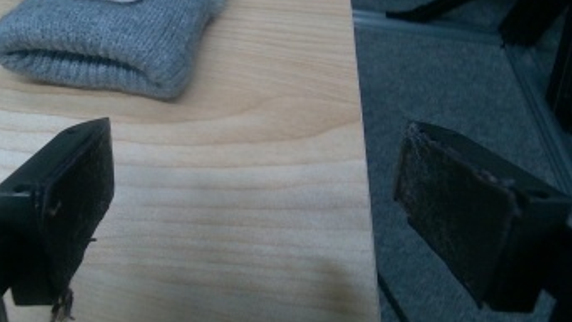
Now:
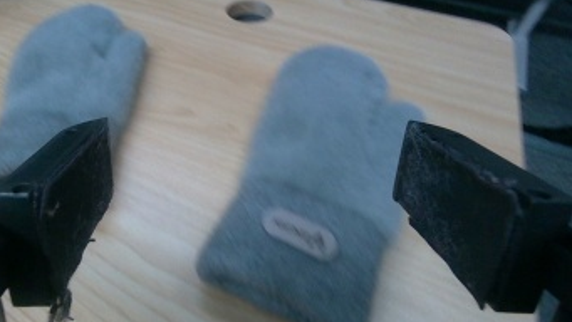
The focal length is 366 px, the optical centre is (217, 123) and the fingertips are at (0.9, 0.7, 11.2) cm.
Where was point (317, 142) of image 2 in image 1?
out of view
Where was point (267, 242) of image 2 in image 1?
[63, 0]
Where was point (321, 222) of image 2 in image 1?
out of view
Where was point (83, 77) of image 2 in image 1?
out of view
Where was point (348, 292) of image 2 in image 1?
[157, 25]
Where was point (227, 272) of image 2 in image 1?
[18, 36]
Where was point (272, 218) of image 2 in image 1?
out of view
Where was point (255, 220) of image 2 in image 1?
out of view
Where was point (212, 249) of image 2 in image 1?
[2, 21]
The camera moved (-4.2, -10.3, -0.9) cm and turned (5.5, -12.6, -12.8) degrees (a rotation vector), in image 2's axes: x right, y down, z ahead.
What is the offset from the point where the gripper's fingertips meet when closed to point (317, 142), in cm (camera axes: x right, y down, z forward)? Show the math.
In image 1: out of view, so can't triangulate
Depth by eye ≈ 21.9 cm
Right of the camera = (x - centre x) * depth / focal length = (317 - 217) * 21.9 / 366 = 6.0 cm
Down from the camera = (y - centre y) * depth / focal length = (142 - 123) * 21.9 / 366 = 1.1 cm
Offset = (right, down, depth) - fingertips = (6.0, 1.1, 21.9) - (0.9, 0.7, 11.2) = (5.1, 0.4, 10.7) cm
Would the fingertips close on that exact spot? no
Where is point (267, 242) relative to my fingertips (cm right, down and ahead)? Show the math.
In image 1: (63, 0)
Lens distortion: small
With the camera's turn undone = (63, 0) rotated by (-5.5, 12.6, 12.8) degrees = (178, 24)
Parallax in y = 24 - 242 = -218 px
Pixels from centre = 24 - 123 = -99 px
Depth = (focal length * move down - pixels from centre * move ahead) / parallax = (366 * (-10.3) - (-99) * (-0.9)) / (-218) = (-3769.8 - 89.1) / (-218) = -3858.9 / (-218) = 17.7 cm
Right of the camera = (x - centre x) * depth / focal length = (267 - 217) * 17.7 / 366 = 2.4 cm
Down from the camera = (y - centre y) * depth / focal length = (242 - 123) * 17.7 / 366 = 5.8 cm
Offset = (right, down, depth) - fingertips = (2.4, 5.8, 17.7) - (0.9, 0.7, 11.2) = (1.5, 5.1, 6.5) cm
Would the fingertips close on that exact spot? no
